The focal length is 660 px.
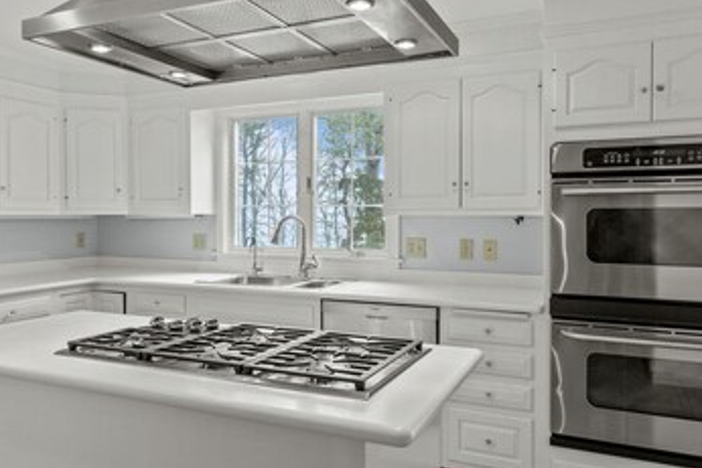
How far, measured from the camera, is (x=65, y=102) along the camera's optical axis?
426cm

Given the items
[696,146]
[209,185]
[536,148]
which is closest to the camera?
[696,146]

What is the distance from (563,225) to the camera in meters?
3.15

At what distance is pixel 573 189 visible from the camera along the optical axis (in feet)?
10.2

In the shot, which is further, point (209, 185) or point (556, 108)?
point (209, 185)

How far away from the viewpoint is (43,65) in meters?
4.08

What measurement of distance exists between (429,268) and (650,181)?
1.39 meters

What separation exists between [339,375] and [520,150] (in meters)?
2.20

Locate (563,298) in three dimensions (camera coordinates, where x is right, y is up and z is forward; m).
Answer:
(0.96, -0.30, 3.15)

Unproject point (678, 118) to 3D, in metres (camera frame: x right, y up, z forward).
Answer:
(1.38, 0.49, 2.95)

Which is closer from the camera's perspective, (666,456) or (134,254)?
(666,456)

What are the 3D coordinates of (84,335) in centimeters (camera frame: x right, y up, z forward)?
(-90, -34, 216)

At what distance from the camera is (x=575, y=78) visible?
3.12 meters

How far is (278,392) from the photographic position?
156 centimetres

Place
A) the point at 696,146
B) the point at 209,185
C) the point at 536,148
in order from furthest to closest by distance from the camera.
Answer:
the point at 209,185 > the point at 536,148 > the point at 696,146

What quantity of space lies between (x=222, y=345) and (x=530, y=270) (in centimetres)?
225

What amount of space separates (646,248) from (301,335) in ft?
5.50

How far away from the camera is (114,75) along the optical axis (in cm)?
443

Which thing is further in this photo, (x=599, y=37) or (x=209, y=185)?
(x=209, y=185)

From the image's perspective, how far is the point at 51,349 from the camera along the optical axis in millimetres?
1946

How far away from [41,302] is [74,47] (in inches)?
93.3

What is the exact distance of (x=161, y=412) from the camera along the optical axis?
5.33 feet

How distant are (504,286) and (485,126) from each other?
913mm
